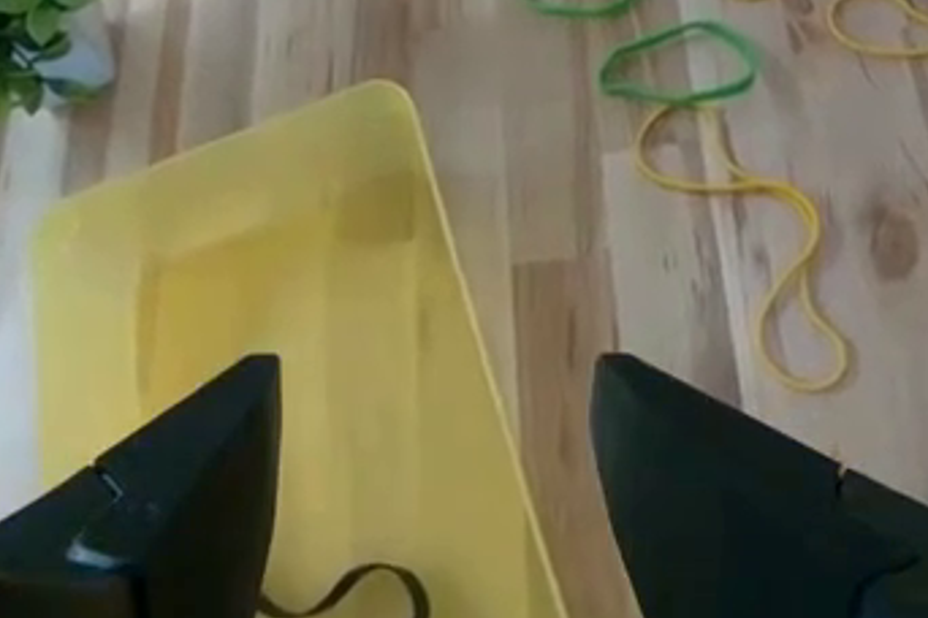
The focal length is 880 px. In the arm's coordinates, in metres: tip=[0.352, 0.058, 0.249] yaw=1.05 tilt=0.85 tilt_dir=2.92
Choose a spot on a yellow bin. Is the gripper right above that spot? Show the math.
Yellow bin: at (269, 245)
Going straight down, the gripper lands at: (626, 585)
Error right in the image ≈ -0.151 m
Error up in the image ≈ 0.163 m
Image right, in the arm's axes = (cos(yaw), sin(yaw)) = (cos(1.05), sin(1.05)) = (0.498, 0.867)
Image up, in the arm's axes = (-sin(yaw), cos(yaw)) = (-0.867, 0.498)
Move = error right * image right + error up * image up = -0.151 * (0.498, 0.867) + 0.163 * (-0.867, 0.498) = (-0.217, -0.050) m
Target = tip + move = (0.352, 0.058) + (-0.217, -0.050) = (0.135, 0.008) m
Distance to move = sqrt((-0.217)^2 + (-0.050)^2) = 0.223 m
Lined up (within 0.02 m)? 0.223 >= 0.02, so no
